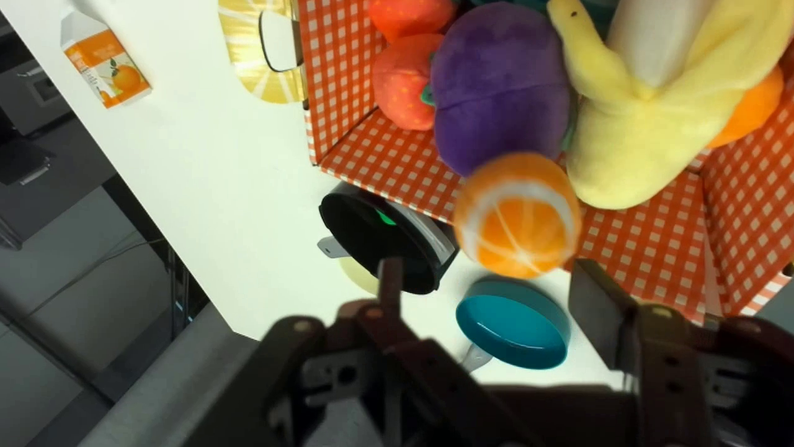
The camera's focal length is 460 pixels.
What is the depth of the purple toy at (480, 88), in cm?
20.1
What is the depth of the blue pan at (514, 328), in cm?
43.6
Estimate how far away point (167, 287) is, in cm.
306.7
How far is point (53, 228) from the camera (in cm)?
230.7
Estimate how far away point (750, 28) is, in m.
0.155
